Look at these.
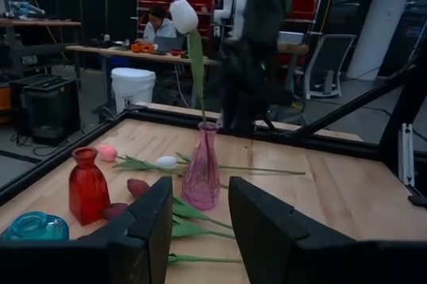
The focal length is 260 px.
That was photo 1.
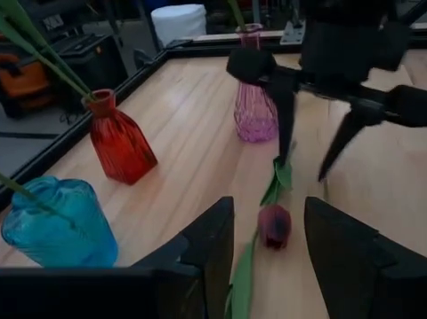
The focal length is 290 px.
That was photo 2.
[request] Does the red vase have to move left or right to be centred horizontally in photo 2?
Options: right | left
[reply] right
